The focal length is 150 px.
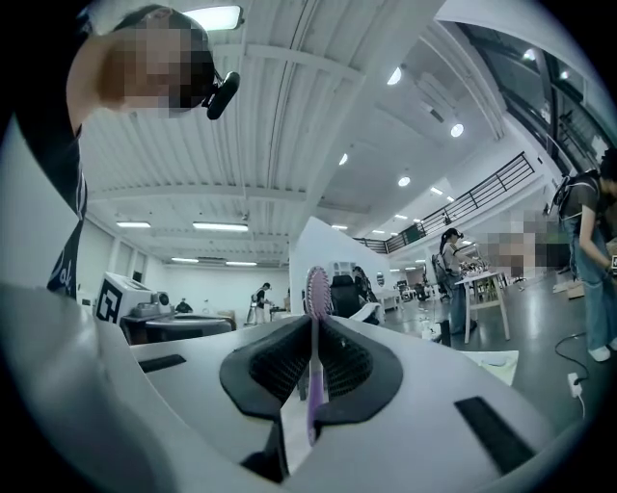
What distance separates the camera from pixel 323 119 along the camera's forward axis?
131.0cm

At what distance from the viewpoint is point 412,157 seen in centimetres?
485.7

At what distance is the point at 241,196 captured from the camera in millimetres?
2112

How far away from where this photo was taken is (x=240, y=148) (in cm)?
151.8

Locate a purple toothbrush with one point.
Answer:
[316, 290]

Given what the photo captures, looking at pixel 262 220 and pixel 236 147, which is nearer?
pixel 236 147

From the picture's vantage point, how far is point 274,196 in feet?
7.41

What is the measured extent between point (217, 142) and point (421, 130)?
6.28m

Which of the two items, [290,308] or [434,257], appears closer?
[434,257]

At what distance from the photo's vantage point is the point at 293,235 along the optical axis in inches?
140.59

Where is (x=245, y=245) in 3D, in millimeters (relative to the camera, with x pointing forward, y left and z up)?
(4525, 2273, -1)

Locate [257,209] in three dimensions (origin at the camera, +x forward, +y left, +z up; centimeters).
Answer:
(284.4, 116.5, 73.8)

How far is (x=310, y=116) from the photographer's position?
1.27 meters

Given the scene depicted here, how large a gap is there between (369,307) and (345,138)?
6.720ft

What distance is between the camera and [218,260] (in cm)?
490.6

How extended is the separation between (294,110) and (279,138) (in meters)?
0.39

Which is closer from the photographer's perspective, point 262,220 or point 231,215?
point 231,215

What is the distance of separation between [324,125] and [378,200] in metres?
7.30
